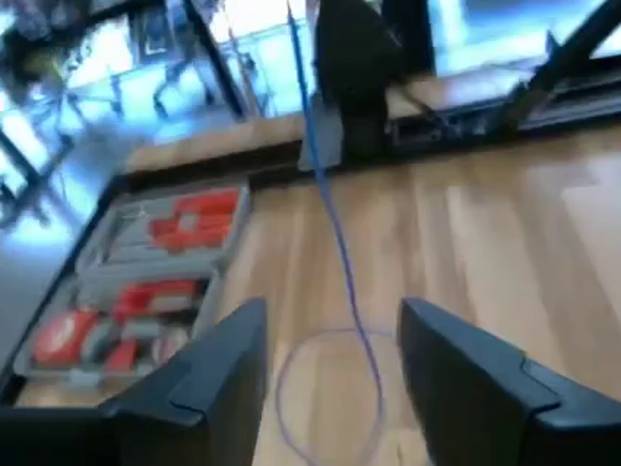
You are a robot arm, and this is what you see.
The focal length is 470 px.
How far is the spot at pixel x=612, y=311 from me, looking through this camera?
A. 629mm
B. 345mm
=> B
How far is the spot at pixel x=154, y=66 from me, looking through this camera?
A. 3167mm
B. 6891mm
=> A
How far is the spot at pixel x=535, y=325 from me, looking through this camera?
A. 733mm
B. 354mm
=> B
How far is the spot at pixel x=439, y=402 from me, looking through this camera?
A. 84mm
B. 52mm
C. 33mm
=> A
